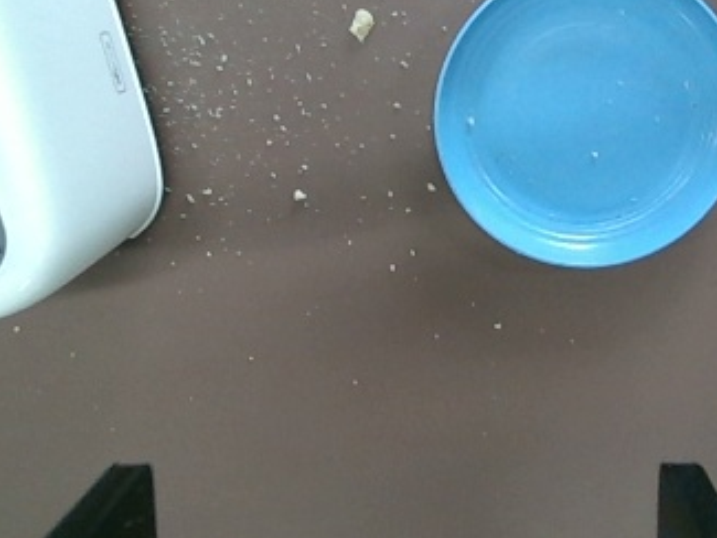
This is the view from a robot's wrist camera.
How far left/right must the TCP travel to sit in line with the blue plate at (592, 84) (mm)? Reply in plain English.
Roughly 92 mm to the right.
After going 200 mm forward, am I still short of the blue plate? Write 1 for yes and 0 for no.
1
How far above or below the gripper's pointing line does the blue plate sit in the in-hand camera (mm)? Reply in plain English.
I'd say 76 mm up.
